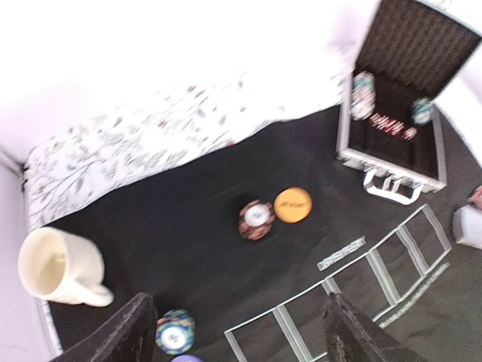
What's the depth to the cream mug (centimeters)? Reply in plain English.
Answer: The cream mug sits about 25 centimeters away.
Relative to my fingertips, how far to the side is the cream mug (centimeters)? Reply in plain English.
Answer: My estimate is 20 centimeters to the left.
